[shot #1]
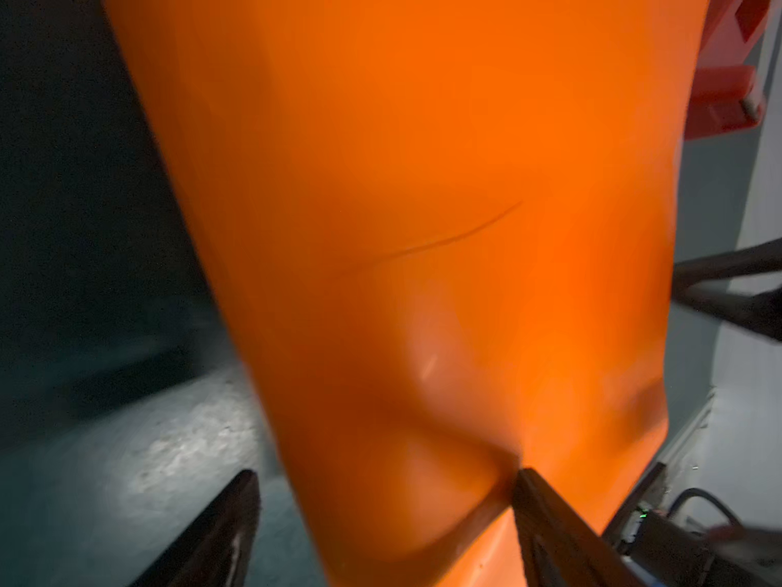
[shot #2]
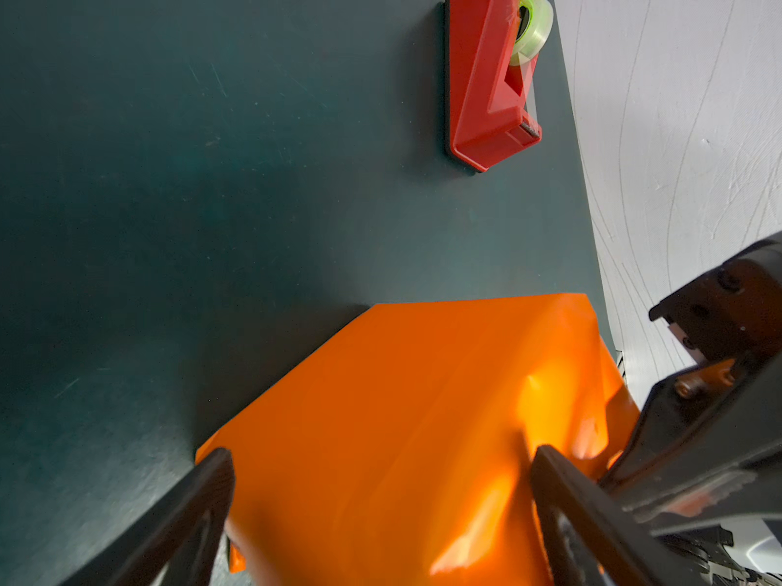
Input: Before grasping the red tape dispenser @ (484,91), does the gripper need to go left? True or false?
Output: False.
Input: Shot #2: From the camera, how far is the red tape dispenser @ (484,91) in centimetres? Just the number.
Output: 27.6
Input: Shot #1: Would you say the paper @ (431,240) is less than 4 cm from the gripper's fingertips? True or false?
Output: False.
